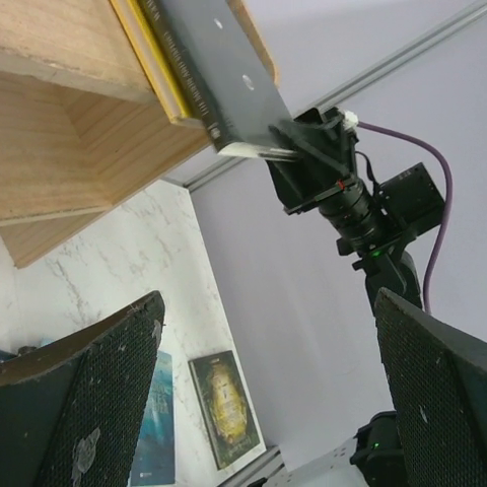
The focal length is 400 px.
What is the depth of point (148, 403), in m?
0.659
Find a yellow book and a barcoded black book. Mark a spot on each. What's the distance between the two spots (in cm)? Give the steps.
Yellow book: at (149, 53), depth ≈ 27.6 cm
Barcoded black book: at (232, 93), depth ≈ 30.2 cm
Offset across the image ≈ 5.9 cm
Depth offset = 30.2 - 27.6 = 2.6 cm
Straight-line distance = √(offset across the image² + depth offset²) = √(5.9² + 2.6²) = 6.4 cm
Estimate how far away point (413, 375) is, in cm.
10.5
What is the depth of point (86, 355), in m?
0.086
